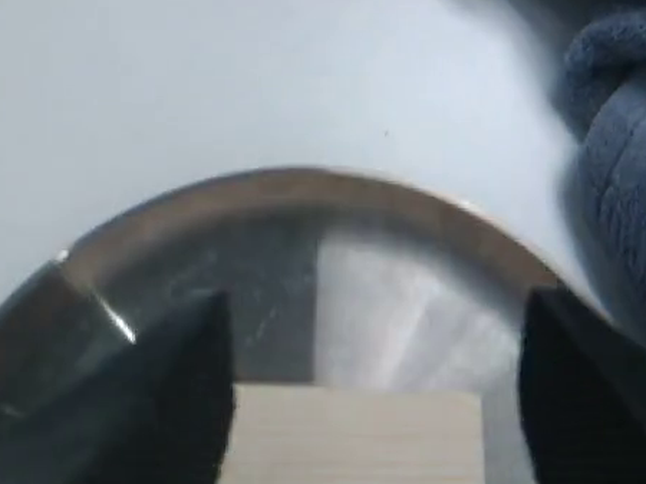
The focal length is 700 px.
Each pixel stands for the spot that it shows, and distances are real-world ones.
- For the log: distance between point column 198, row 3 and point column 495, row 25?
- 5.5in
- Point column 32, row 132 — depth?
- 11.6in
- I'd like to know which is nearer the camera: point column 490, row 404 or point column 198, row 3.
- Point column 490, row 404
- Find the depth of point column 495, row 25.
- 12.8in
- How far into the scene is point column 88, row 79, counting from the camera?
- 12.0in
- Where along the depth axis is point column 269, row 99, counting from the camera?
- 12.0in
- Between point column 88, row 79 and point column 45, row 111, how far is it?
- 0.9in
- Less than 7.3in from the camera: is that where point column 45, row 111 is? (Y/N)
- N
